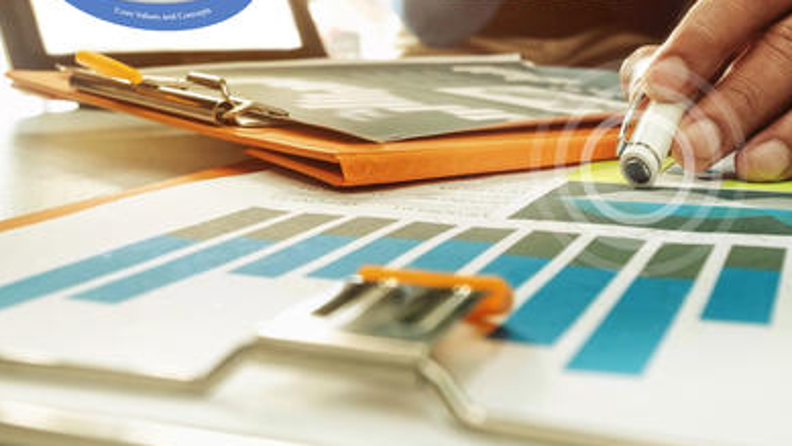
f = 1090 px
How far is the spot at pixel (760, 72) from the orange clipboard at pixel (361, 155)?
about 15.9 cm
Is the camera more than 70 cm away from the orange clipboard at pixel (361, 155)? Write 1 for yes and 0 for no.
0
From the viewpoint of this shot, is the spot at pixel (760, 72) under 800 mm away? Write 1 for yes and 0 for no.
1
